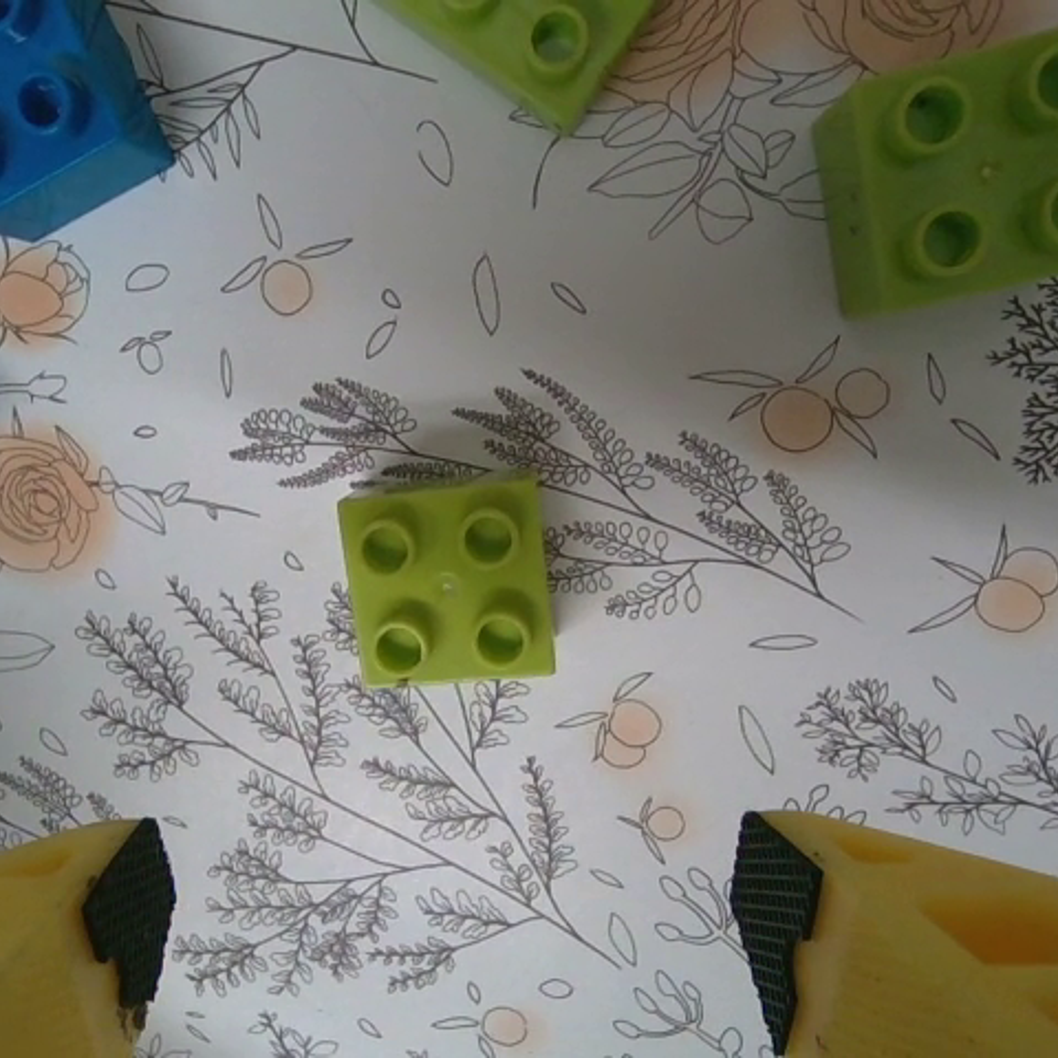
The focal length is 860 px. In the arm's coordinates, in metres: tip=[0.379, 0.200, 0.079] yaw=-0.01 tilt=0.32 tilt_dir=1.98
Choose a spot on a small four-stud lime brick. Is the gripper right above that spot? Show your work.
Small four-stud lime brick: at (448, 578)
Where the gripper would land: (496, 670)
Gap right in the picture ~ -0.006 m
Gap up in the picture ~ 0.021 m
Picture right, in the arm's axes = (cos(yaw), sin(yaw)) = (cos(-0.01), sin(-0.01)) = (1.000, -0.010)
Picture up, in the arm's axes = (-sin(yaw), cos(yaw)) = (0.010, 1.000)
Move = gap right * picture right + gap up * picture up = -0.006 * (1.000, -0.010) + 0.021 * (0.010, 1.000) = (-0.006, 0.021) m
Target = tip + move = (0.379, 0.200) + (-0.006, 0.021) = (0.373, 0.221) m
Length of the move = sqrt((-0.006)**2 + 0.021**2) = 0.022 m
Lined up (within 0.02 m)? 0.022 >= 0.02, so no
